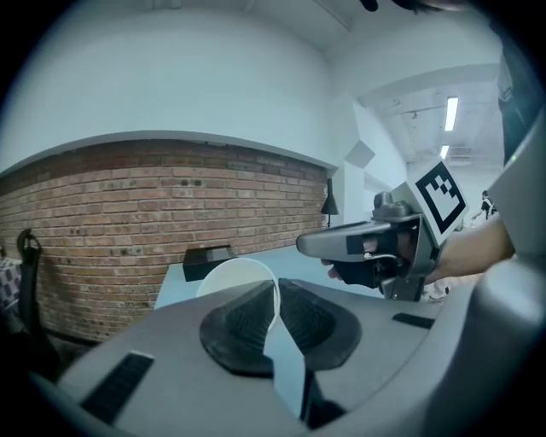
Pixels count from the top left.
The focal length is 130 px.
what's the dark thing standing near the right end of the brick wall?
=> it looks like a black desk lamp.
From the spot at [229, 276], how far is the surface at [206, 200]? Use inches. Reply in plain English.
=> Just about 25.7 inches.
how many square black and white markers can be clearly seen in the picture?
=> just one
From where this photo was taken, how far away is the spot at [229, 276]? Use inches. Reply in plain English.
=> Roughly 4.8 inches.
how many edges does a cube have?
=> 12 edges
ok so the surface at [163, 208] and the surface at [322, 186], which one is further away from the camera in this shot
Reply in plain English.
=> My answer is the surface at [322, 186].
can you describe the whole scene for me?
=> it's a fisheye view of an indoor room with a light blue table in front of a brick wall with white above it. a gripper's dark jaws are in the foreground by a rounded white object, and a person's hand holds another handheld device on the right. ceiling lights are on in the space behind.
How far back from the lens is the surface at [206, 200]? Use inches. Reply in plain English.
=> Roughly 26.1 inches.
